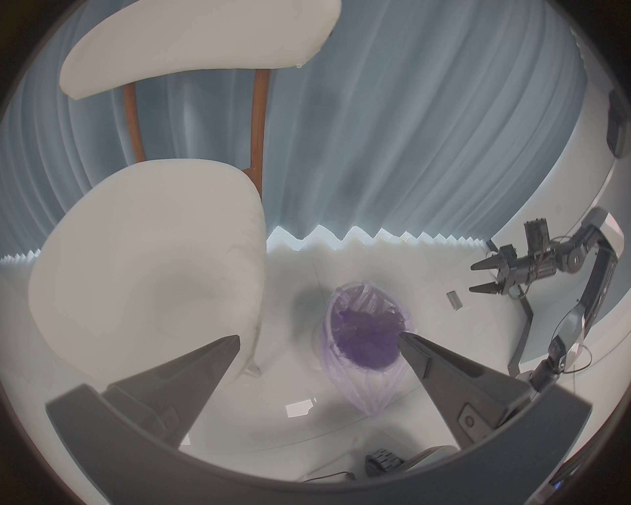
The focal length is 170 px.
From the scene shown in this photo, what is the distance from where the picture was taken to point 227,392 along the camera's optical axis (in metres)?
0.38

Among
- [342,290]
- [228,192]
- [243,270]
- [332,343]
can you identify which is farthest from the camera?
[342,290]

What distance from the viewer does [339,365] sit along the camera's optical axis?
0.32 meters

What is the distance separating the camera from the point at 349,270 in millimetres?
779

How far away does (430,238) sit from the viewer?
116.7 centimetres

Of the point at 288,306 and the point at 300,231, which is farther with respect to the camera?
the point at 300,231

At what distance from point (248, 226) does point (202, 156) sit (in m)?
0.35

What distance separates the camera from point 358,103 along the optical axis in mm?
373

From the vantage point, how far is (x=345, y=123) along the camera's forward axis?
39.7 cm

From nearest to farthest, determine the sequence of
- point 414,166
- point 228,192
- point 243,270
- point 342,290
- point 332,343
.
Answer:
point 243,270, point 228,192, point 332,343, point 342,290, point 414,166

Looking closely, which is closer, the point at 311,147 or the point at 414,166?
the point at 311,147

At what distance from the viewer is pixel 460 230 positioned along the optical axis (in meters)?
1.11

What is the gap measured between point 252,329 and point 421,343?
0.14 metres

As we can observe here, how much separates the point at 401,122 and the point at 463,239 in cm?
157.3

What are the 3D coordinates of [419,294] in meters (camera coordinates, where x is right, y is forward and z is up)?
(0.545, 0.798, -0.215)

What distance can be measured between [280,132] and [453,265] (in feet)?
4.45

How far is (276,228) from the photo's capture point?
2.563ft

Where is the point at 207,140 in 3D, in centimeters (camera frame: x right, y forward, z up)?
(-28.4, 35.0, 29.6)

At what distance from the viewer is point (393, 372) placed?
0.31 meters

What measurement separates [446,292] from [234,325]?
45.01 inches

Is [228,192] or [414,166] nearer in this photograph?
[228,192]

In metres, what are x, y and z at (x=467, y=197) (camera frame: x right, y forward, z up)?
(0.965, 0.824, 0.358)

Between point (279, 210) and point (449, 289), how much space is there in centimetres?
109.2
